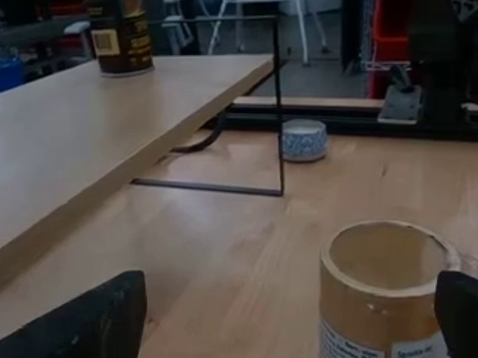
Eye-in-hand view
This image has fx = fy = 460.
**Question:** Is the dark jar at 122,26 in the direction the gripper goes when it moves right in the camera image?
**Answer:** no

**Question:** Which has less clearance from the photo's bottom edge, the dark jar at 122,26 or the upright tan canister at 383,337?
**Answer:** the upright tan canister

**Question:** If a function returns true when its first argument is nearer the camera, does `check(the upright tan canister at 383,337, the dark jar at 122,26)` return true?
**Answer:** yes

**Question:** If the upright tan canister at 383,337 were pushed straight away from the dark jar at 122,26, which way would it move from the camera's view, right or left?
**Answer:** right

**Question:** Judging by the camera image, is 'the gripper is not to the left of the upright tan canister at 383,337' true or false?
**Answer:** false

